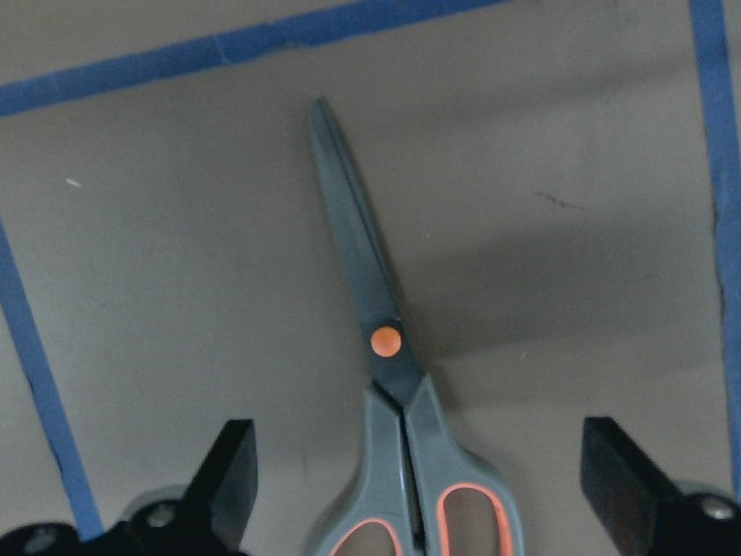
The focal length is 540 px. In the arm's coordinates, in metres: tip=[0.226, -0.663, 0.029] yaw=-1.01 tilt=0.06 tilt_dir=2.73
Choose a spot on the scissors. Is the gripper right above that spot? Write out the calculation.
Scissors: pixel (415, 463)
Going straight down, the gripper lands at: (413, 438)
Gap right in the picture: about 0.001 m
Gap up in the picture: about -0.010 m
Picture right, in the arm's axes = (cos(yaw), sin(yaw)) = (cos(-1.01), sin(-1.01)) = (0.532, -0.847)
Picture up, in the arm's axes = (-sin(yaw), cos(yaw)) = (0.847, 0.532)
Move = gap right * picture right + gap up * picture up = 0.001 * (0.532, -0.847) + (-0.010) * (0.847, 0.532) = (-0.008, -0.006) m
New position = tip + move = (0.226, -0.663) + (-0.008, -0.006) = (0.218, -0.669) m
Length of the move = sqrt((-0.008)^2 + (-0.006)^2) = 0.010 m
Lined up (within 0.02 m)? 0.010 < 0.02, so yes
